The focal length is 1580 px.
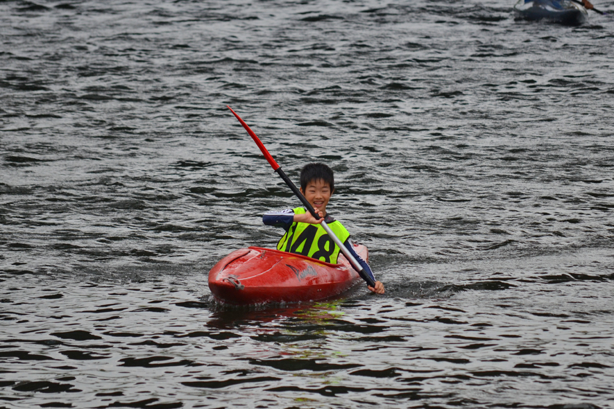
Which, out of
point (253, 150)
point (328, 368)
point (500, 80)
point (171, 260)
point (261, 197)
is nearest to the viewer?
point (328, 368)

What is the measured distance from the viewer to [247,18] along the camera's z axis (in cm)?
4272

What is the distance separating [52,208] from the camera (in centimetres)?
1775

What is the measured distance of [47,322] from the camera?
10664 millimetres

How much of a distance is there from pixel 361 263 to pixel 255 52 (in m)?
23.9

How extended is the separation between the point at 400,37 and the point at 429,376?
30.1 metres

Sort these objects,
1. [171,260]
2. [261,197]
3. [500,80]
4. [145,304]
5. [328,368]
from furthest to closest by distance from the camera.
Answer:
1. [500,80]
2. [261,197]
3. [171,260]
4. [145,304]
5. [328,368]

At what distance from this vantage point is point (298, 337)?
33.1 feet

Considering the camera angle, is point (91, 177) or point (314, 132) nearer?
point (91, 177)

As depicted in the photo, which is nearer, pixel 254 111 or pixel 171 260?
pixel 171 260

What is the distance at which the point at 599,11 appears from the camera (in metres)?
40.9

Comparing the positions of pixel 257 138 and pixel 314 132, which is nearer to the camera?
pixel 257 138

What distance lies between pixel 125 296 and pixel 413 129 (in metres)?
13.9

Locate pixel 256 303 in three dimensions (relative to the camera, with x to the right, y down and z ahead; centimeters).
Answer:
(-37, 71, 1137)

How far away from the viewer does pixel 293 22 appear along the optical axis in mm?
41940

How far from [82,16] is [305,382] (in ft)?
116

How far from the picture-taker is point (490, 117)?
87.0ft

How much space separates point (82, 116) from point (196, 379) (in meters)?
18.3

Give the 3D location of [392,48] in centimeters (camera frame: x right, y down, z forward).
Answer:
(197, -361, 3641)

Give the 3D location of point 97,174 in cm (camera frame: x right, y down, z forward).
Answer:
(-276, -40, 2074)

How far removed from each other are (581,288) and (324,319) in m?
2.44

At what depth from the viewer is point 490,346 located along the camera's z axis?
9663mm

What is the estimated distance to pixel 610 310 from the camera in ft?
36.6
